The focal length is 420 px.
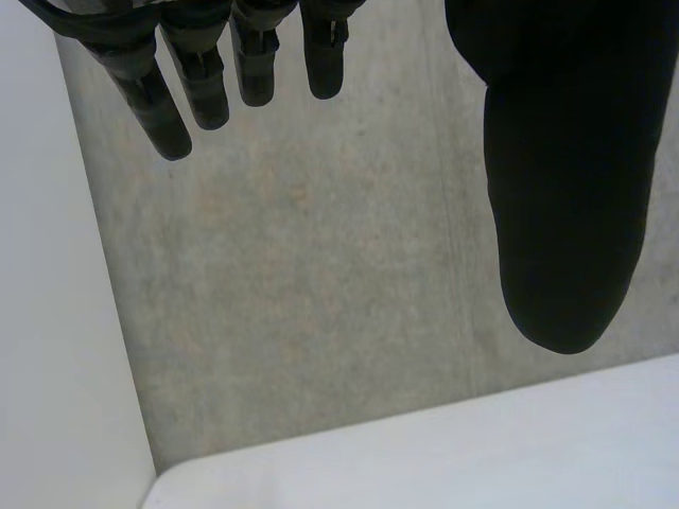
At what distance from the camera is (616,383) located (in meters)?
0.73

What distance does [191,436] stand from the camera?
0.70 meters

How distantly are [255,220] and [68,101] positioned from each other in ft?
1.07

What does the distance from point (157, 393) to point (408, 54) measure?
0.70 m

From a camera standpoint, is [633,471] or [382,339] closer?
[633,471]

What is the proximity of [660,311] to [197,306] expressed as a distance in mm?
844

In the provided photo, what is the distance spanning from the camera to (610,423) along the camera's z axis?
0.63 metres

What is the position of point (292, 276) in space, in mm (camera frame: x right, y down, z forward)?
(-80, 30, 692)

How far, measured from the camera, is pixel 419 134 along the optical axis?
2.271 feet

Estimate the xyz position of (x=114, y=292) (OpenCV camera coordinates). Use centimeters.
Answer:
(-36.1, 5.4, 66.0)

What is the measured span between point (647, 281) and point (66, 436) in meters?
0.95

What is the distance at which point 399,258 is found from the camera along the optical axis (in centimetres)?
71.0

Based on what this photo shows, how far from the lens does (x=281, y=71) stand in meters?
0.66

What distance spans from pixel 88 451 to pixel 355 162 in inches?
21.70

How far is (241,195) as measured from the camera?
0.67 m

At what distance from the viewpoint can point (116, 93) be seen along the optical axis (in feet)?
2.08

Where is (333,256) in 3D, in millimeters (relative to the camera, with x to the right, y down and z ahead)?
(-12, -3, 697)

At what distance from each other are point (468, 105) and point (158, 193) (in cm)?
52.7

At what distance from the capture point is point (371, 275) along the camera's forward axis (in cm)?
70.8

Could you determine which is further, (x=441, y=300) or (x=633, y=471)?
(x=441, y=300)
